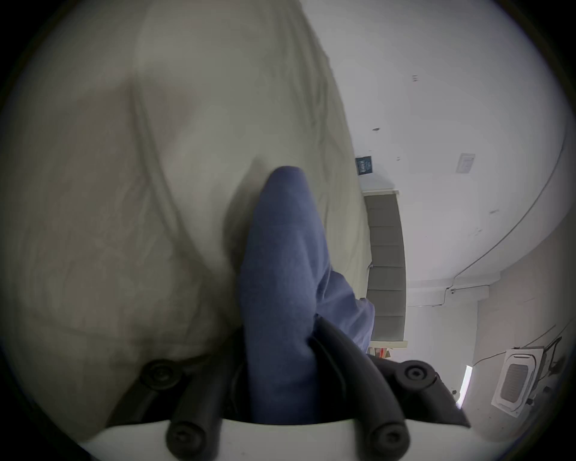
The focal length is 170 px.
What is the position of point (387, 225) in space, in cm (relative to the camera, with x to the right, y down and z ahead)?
(71.6, -4.1, 110.4)

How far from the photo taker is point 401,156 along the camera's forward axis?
1001mm

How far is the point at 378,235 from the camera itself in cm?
110.2

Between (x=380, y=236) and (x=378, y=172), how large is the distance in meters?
0.53

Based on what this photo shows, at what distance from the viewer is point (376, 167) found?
1165 mm

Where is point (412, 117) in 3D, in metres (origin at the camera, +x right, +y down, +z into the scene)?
(0.767, -0.700, 0.706)

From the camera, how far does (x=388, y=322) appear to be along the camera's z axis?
0.82m

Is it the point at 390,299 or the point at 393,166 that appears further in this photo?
the point at 393,166

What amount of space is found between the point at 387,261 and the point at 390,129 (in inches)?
34.45

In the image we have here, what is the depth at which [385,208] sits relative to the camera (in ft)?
3.83

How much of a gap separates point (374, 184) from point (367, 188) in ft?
0.25

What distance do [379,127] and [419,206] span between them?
39.03 inches

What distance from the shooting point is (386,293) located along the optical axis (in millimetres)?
912

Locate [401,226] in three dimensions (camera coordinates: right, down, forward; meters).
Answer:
(0.813, -0.037, 1.056)

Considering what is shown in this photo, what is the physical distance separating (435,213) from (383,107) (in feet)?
4.38

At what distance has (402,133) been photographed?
0.83 meters

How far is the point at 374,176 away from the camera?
49.21 inches

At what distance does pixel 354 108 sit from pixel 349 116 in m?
0.07

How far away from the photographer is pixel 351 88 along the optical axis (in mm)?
682
